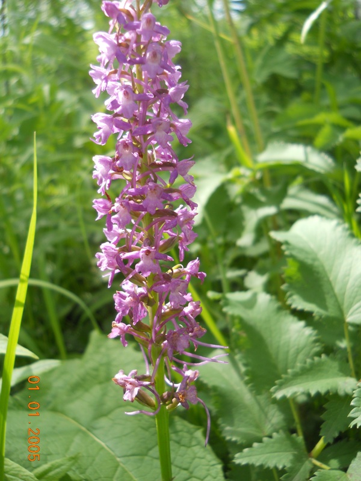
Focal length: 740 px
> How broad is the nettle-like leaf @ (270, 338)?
4.0 centimeters
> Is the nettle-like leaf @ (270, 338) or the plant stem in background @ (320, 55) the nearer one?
The nettle-like leaf
